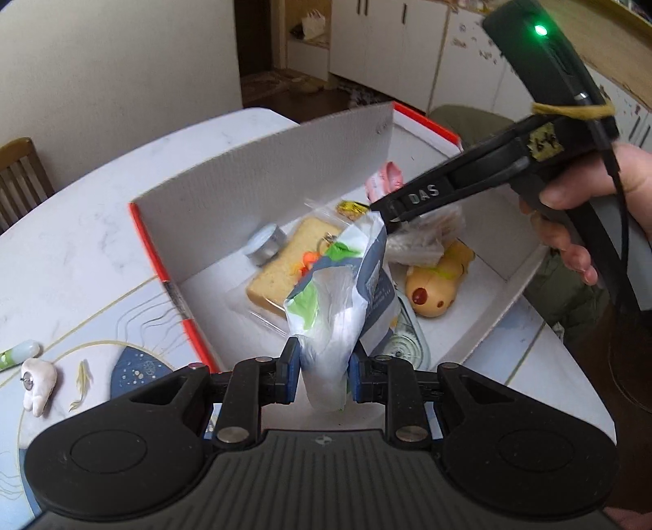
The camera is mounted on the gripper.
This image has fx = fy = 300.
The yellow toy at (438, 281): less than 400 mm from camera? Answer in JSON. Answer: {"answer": true}
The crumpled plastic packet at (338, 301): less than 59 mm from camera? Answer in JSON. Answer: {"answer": false}
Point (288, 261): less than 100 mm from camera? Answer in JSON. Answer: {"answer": false}
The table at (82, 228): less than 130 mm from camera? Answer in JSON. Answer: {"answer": false}
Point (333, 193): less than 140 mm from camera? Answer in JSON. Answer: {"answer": false}
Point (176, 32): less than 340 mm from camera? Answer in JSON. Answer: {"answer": false}
